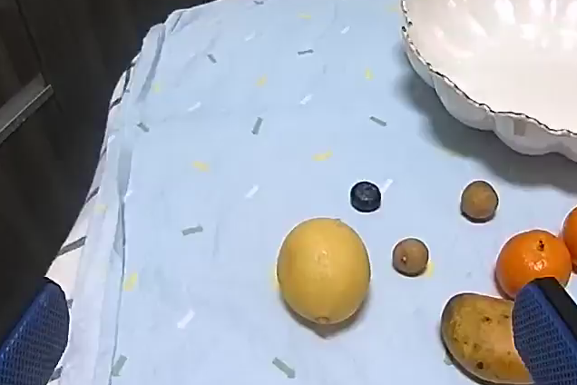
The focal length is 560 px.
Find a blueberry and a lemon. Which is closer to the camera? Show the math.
Blueberry: at (366, 195), depth ~ 37.9 cm
Lemon: at (322, 272), depth ~ 29.1 cm
Comparison: 29.1 < 37.9
Closer to the camera: lemon
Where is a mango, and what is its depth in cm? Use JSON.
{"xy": [484, 339], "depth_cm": 26.5}
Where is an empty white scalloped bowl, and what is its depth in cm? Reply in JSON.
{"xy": [561, 62], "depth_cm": 48.0}
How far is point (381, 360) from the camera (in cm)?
29.2
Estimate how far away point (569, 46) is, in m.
0.493
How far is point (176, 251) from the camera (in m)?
0.364
